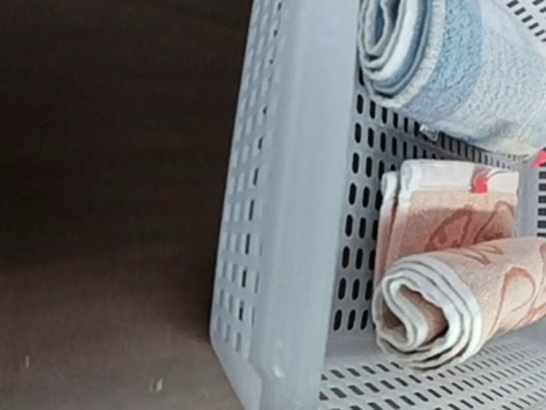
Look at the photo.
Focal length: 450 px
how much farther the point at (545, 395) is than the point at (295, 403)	12.0 cm
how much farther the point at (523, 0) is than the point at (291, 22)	13.5 cm
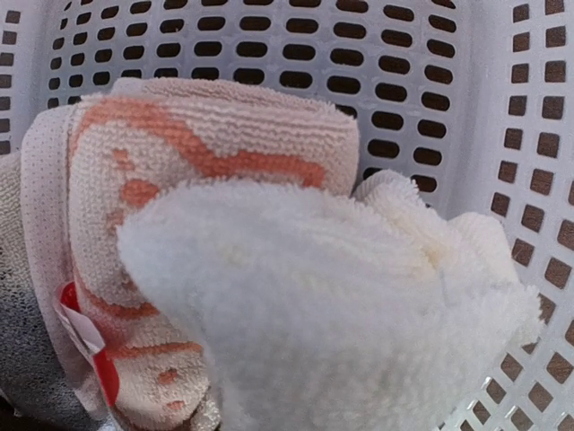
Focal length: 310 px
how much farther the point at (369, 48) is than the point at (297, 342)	4.1 cm
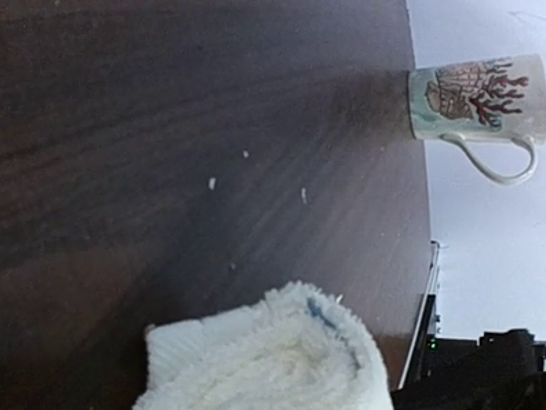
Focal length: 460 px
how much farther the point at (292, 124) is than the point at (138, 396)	8.2 cm
